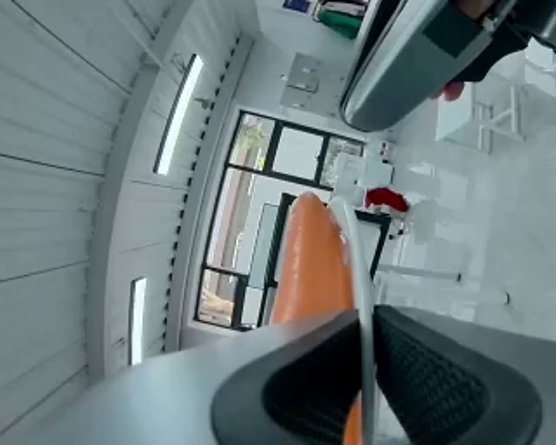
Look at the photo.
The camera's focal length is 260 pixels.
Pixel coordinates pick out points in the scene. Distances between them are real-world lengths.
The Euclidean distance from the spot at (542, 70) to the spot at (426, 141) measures 5.5 feet.
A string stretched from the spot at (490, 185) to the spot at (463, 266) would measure 2.0 feet.
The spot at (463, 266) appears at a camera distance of 5.0 feet.
